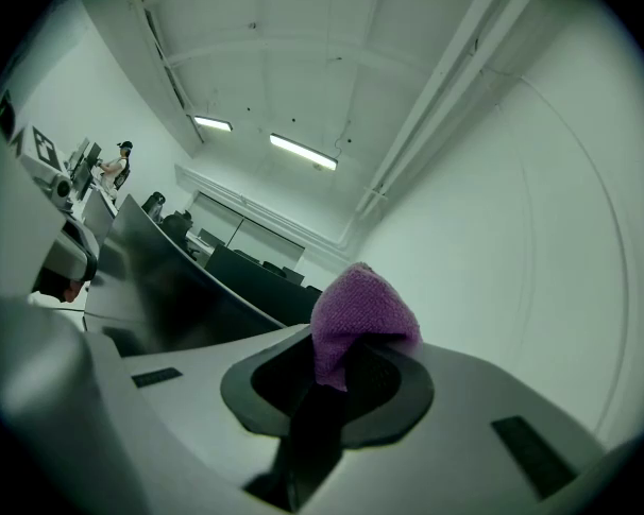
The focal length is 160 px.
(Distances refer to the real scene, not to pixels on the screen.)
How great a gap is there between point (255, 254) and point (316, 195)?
1.990 metres

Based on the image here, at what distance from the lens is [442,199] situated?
1033 mm

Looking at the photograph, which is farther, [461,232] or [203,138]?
[203,138]

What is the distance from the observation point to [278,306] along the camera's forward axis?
0.549 meters

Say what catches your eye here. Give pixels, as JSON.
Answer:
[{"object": "cloth", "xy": [365, 308]}]

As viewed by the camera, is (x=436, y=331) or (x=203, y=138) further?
(x=203, y=138)

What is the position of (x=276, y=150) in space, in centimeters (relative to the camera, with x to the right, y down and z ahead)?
(-102.3, -235.9, 308.6)

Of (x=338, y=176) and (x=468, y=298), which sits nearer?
(x=468, y=298)

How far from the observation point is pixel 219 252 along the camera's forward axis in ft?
1.824

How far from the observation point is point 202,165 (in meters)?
3.614

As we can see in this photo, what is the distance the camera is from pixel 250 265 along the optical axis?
0.560 meters

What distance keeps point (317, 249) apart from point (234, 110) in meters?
3.586

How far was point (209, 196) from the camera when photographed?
3.812 m

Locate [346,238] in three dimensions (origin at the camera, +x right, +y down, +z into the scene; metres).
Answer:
(0.497, -0.381, 3.161)

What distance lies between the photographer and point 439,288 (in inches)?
29.38

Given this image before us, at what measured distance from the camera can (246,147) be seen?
338.0 cm

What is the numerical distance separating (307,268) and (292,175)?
225.2 cm

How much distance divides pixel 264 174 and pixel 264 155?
0.476m
